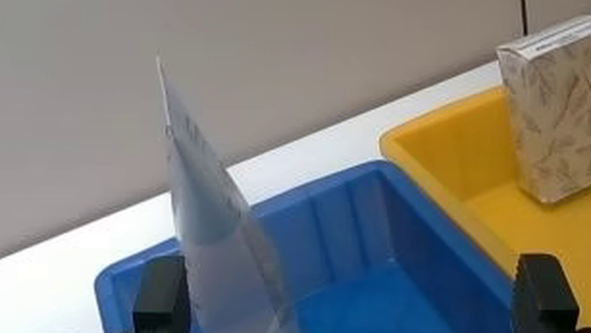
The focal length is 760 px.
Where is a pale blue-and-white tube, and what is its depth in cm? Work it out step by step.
Position in the image: (228, 276)
Edges: (177, 238), (252, 211)
Size in the image = sqrt((252 - 177)**2 + (238 - 211)**2) = 80 px
Actual size ~ 3.6 cm
Distance = focal length * actual size / size in the image = 760 * 3.6 / 80 = 34.2 cm
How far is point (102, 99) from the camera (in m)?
0.564
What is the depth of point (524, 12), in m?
0.675
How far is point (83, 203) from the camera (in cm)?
59.9
